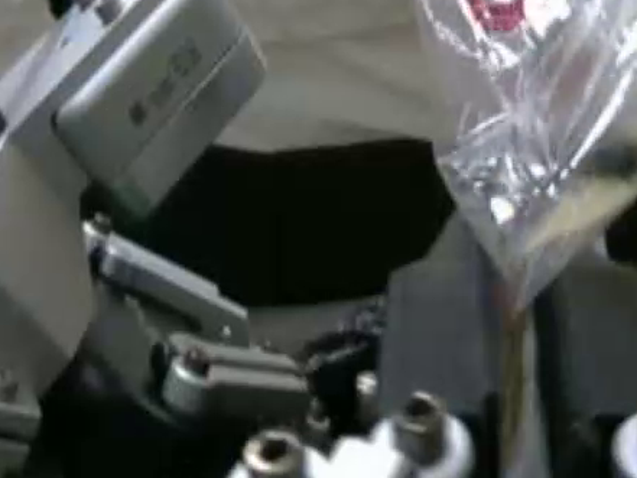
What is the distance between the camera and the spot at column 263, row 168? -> 27.6 inches.
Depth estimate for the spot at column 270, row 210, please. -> 28.0 inches.
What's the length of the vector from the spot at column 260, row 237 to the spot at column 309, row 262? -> 2.1 inches.
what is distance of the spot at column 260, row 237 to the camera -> 28.1 inches.
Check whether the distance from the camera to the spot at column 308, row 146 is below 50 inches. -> Yes.
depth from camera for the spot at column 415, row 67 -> 27.6 inches.
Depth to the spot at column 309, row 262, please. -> 28.9 inches.
